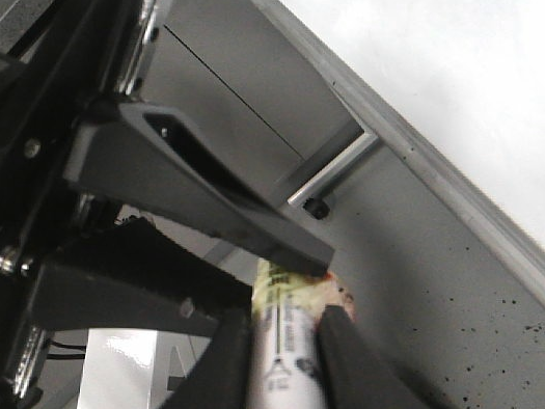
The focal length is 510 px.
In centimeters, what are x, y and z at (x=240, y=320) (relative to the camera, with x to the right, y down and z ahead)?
(-0.7, 2.4, 10.5)

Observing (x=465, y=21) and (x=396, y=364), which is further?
(x=396, y=364)

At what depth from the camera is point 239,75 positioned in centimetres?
113.4

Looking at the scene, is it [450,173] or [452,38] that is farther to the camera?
[450,173]

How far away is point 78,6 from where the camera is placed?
132mm

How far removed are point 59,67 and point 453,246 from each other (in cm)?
115.0

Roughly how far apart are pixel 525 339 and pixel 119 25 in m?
1.07

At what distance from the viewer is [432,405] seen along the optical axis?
1060mm

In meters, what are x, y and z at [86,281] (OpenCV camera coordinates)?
(-0.054, 0.022, 0.149)

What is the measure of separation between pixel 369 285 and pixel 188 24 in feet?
2.40

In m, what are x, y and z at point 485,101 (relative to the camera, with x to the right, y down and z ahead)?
(0.093, -0.045, 0.221)

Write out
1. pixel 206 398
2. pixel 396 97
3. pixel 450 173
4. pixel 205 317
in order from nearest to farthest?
pixel 206 398, pixel 205 317, pixel 450 173, pixel 396 97

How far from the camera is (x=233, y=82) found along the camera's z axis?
1.14 metres

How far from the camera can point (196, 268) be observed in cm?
17.0

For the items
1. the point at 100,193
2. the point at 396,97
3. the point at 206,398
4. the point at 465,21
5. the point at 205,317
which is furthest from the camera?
the point at 396,97

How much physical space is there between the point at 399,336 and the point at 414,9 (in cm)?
101.7

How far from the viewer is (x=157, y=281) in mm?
156

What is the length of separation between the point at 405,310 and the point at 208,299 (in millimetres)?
1090

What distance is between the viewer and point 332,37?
13.18 inches

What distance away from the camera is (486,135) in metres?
0.23

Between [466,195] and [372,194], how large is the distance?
44.64 inches

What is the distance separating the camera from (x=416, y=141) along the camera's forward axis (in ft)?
0.89
